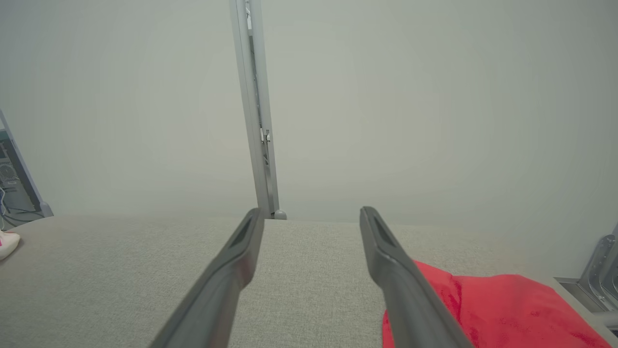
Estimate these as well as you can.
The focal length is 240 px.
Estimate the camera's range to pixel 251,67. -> 63.2 centimetres, roughly.
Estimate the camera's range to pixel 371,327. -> 24.1 centimetres, roughly.
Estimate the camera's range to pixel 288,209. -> 78.2 centimetres, roughly.
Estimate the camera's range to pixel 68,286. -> 30.3 centimetres, roughly.
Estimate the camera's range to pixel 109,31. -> 64.0 centimetres, roughly.
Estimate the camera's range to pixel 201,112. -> 69.0 centimetres, roughly.
